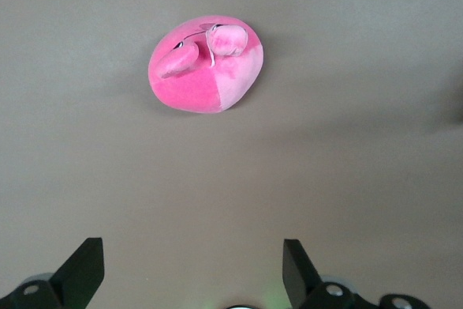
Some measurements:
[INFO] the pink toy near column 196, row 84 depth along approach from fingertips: 26.5 centimeters
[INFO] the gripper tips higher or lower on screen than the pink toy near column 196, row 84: lower
